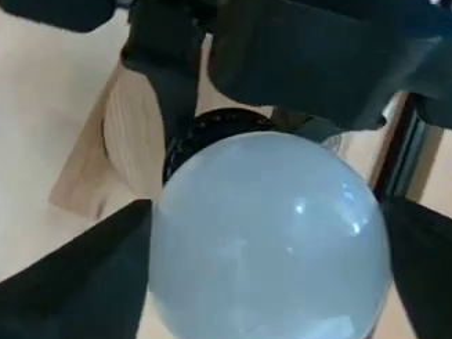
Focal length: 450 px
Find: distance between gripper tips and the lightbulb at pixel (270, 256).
~1.6 cm
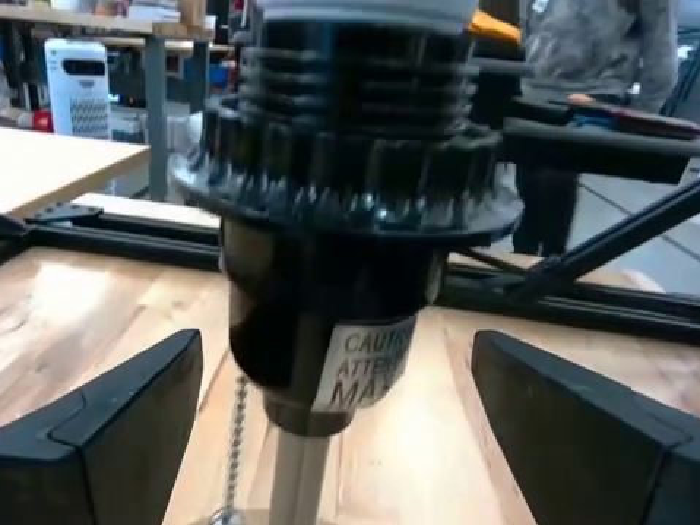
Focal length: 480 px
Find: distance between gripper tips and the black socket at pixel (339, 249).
~5.4 cm
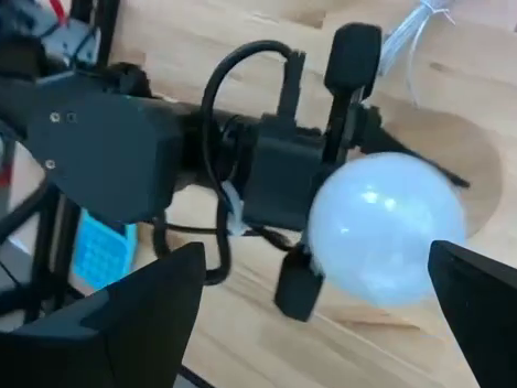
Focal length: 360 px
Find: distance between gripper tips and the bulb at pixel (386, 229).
~2.8 cm
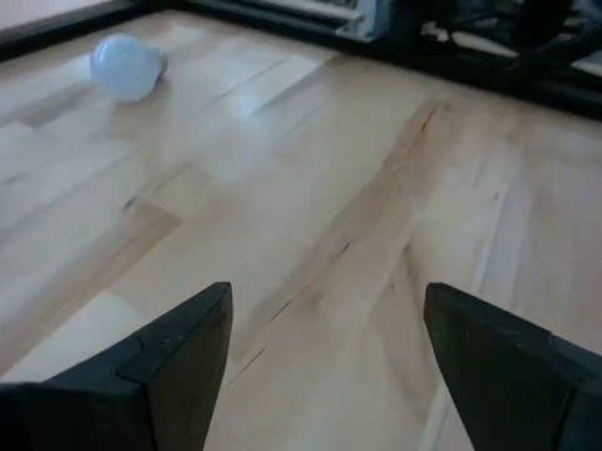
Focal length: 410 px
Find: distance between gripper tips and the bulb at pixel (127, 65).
~36.9 cm
